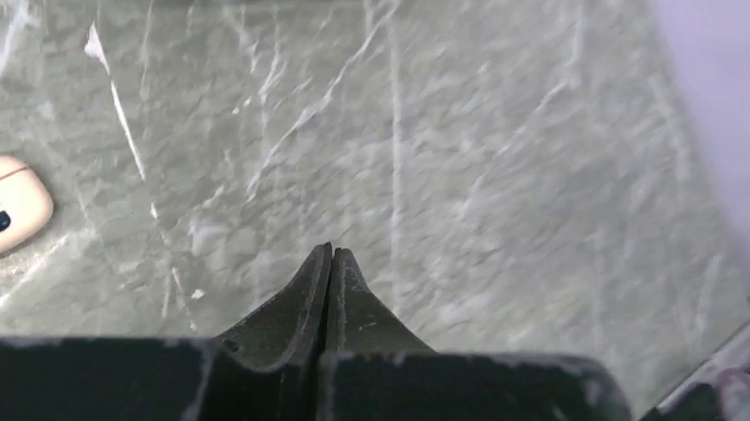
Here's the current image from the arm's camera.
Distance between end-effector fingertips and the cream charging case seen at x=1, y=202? ~7.5 in
